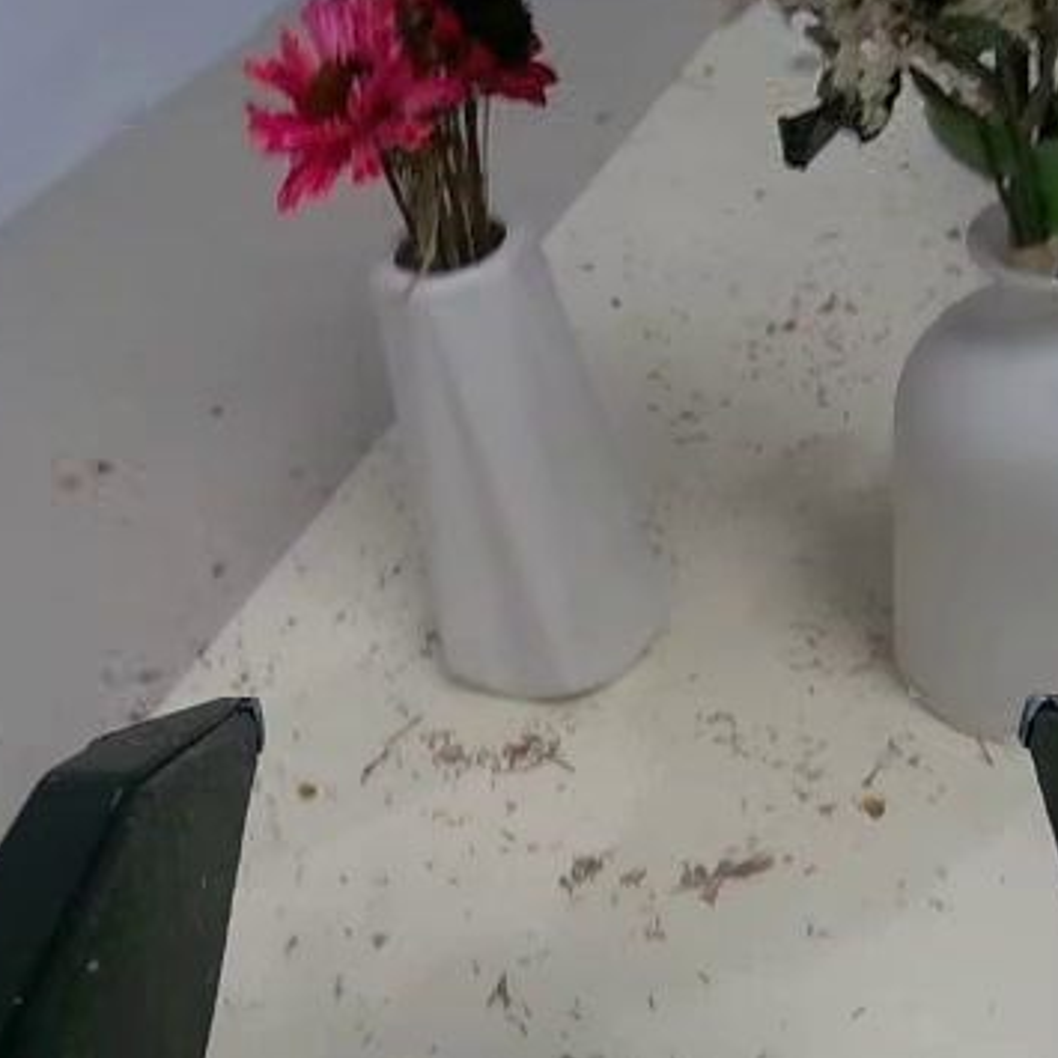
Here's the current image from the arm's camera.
### Does the tall slim white ceramic vase measure less than 4.8 cm in width?
No.

### quick one: in the image, would the daisy bouquet go down or up to get to the tall slim white ceramic vase?
Down.

